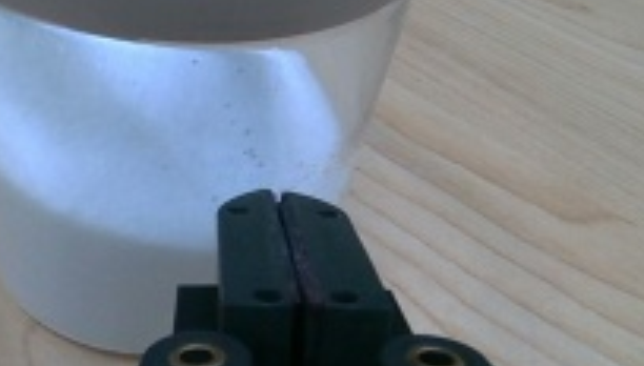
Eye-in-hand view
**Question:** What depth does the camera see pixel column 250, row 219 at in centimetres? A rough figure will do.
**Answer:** 10 centimeters

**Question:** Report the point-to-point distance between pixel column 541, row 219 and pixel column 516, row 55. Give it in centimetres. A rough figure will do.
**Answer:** 7 centimeters

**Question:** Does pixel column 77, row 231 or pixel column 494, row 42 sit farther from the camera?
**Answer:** Pixel column 494, row 42

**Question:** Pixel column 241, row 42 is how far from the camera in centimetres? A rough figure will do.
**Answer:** 8 centimeters

